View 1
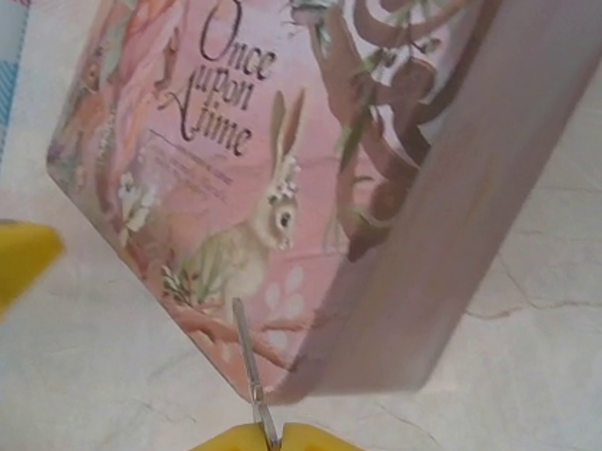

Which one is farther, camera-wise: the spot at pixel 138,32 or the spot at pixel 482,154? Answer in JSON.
{"value": "spot at pixel 138,32"}

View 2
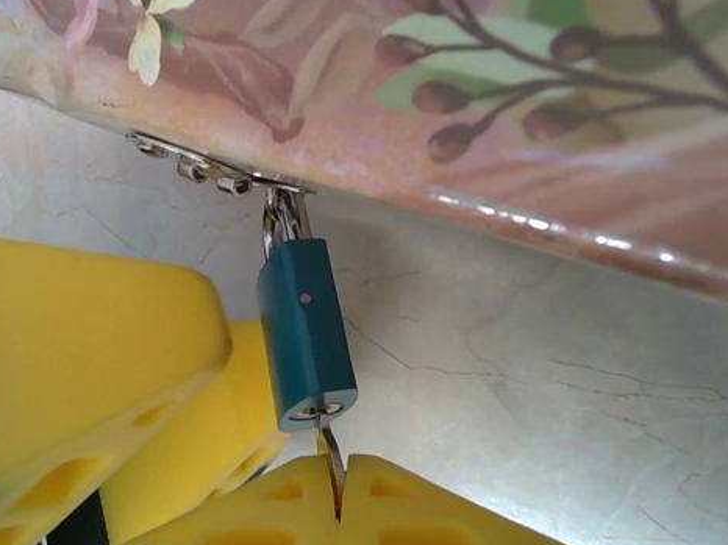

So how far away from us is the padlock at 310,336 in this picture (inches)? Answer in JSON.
{"value_in": 3.5}

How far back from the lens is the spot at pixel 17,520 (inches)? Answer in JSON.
{"value_in": 2.9}

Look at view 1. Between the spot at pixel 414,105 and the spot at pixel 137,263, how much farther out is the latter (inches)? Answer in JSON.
{"value_in": 3.3}

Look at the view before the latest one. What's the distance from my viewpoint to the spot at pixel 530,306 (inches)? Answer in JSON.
{"value_in": 8.2}

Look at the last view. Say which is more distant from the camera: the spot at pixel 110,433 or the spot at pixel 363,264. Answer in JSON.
{"value": "spot at pixel 363,264"}

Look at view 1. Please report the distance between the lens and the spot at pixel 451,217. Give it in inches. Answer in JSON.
{"value_in": 7.2}

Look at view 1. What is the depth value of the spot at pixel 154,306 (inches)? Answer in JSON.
{"value_in": 15.0}

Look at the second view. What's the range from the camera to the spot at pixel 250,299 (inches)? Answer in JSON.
{"value_in": 7.6}

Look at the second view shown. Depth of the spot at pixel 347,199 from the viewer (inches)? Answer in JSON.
{"value_in": 6.6}

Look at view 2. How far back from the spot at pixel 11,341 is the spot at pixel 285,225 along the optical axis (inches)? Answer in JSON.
{"value_in": 1.1}

